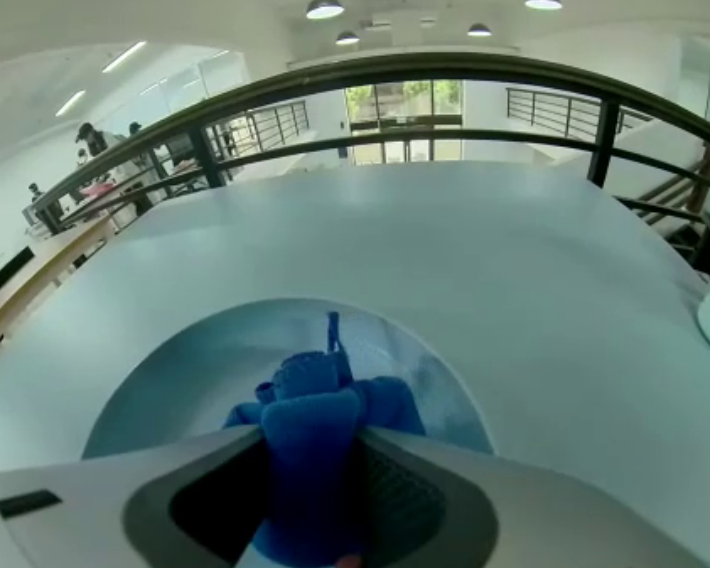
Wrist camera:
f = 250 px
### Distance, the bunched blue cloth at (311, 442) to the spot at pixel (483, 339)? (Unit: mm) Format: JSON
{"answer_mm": 167}

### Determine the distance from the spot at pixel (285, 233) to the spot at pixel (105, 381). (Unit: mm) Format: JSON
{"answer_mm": 307}

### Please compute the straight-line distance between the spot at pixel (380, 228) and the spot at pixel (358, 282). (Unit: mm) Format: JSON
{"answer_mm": 118}

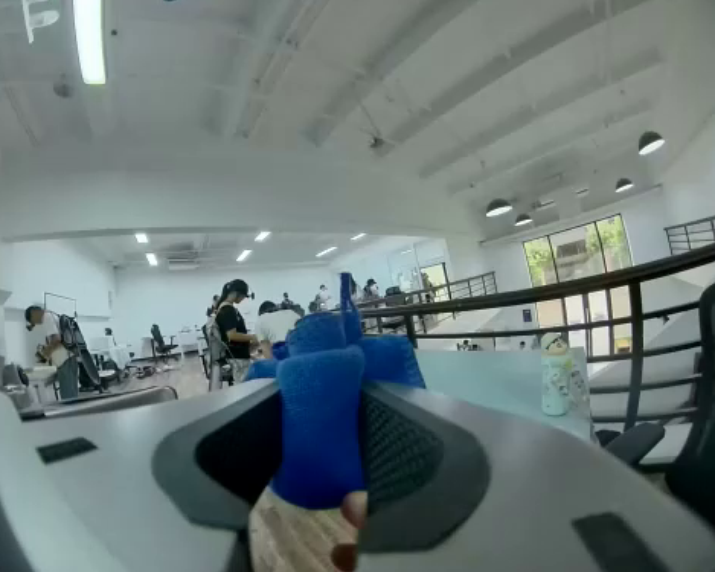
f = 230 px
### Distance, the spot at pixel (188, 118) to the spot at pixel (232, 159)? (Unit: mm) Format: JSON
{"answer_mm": 781}

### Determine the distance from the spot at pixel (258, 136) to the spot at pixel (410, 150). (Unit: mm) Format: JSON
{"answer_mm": 2981}

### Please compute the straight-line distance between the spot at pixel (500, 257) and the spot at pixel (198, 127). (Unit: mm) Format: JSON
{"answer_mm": 8092}

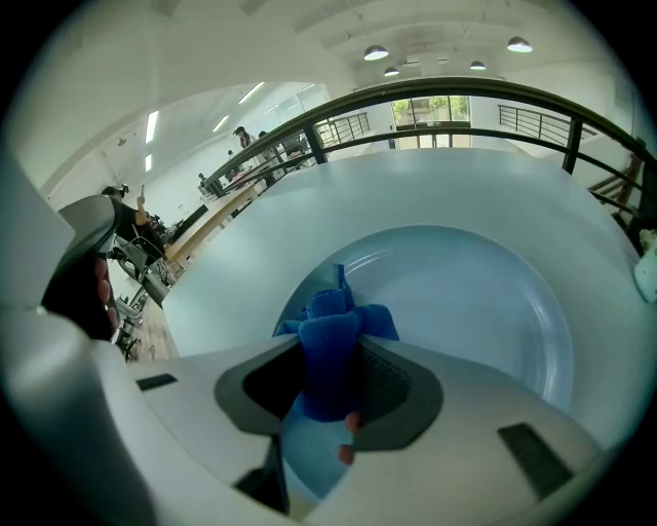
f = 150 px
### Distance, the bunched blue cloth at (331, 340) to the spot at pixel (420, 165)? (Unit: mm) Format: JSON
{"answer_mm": 469}

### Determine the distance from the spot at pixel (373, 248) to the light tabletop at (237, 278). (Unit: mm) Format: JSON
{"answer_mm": 251}

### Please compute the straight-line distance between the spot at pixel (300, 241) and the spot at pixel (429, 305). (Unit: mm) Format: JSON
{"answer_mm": 224}

